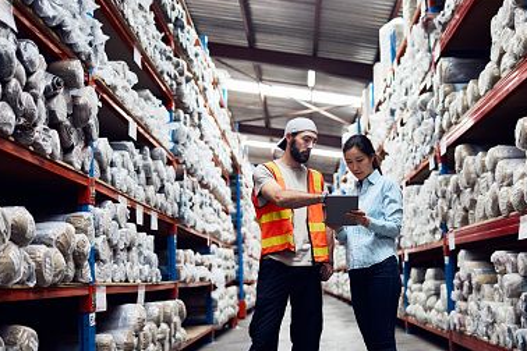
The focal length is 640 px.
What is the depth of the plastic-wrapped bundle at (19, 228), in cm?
273.0
